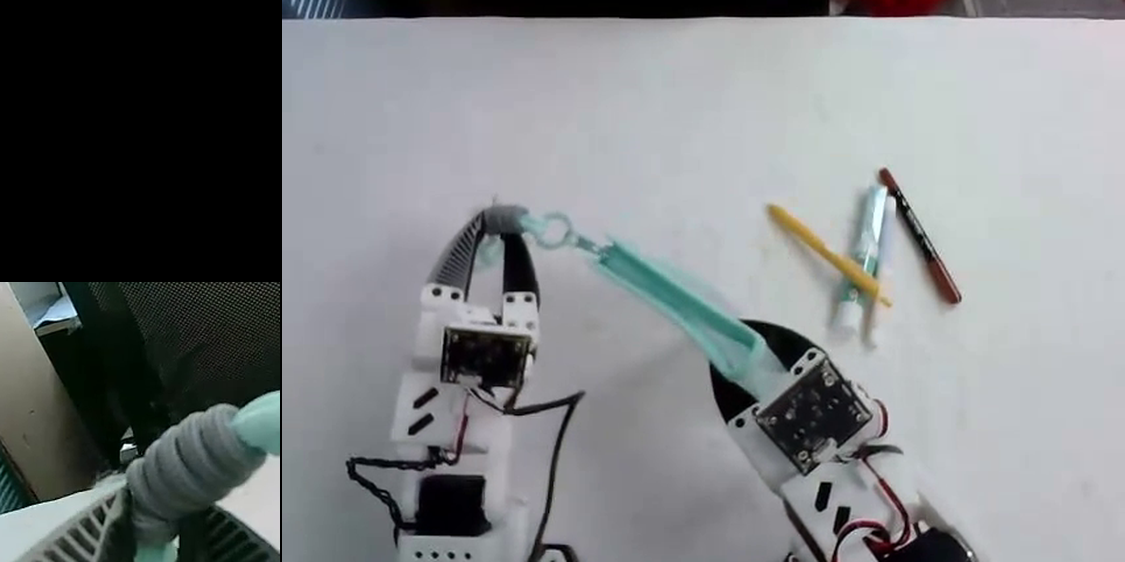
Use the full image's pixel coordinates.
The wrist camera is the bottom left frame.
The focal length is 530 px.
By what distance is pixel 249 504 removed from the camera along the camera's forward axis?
382 mm

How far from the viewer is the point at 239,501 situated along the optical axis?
0.390 meters

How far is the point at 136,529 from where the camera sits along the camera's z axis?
12.4 cm

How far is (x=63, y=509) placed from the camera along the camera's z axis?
492 millimetres

